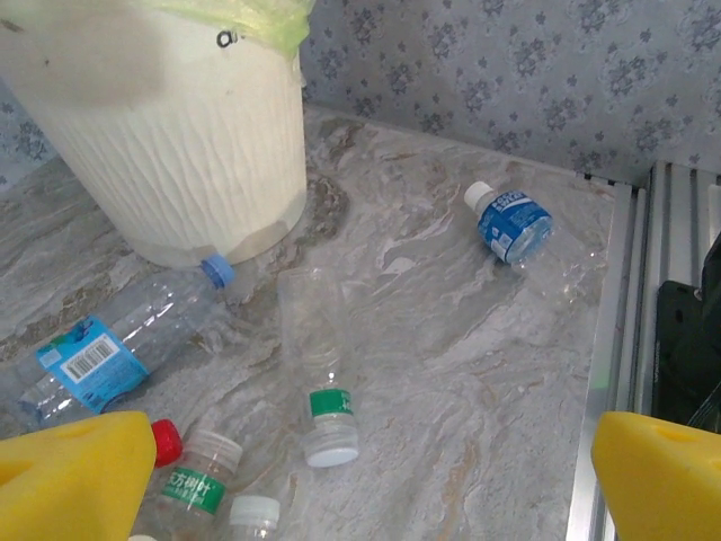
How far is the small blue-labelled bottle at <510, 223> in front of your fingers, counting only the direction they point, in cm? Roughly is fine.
approx. 34 centimeters
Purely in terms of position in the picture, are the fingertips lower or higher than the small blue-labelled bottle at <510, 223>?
lower
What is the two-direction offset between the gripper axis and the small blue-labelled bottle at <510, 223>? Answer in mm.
right by 136 millimeters, then down by 72 millimeters
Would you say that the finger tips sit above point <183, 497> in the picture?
yes
